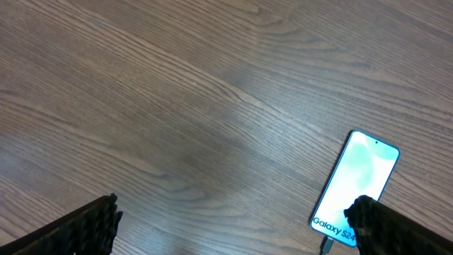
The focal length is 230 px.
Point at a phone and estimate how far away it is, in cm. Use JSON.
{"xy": [369, 158], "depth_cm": 33.0}
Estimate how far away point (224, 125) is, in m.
0.342
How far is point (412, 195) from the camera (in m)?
0.334
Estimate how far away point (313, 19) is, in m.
0.341
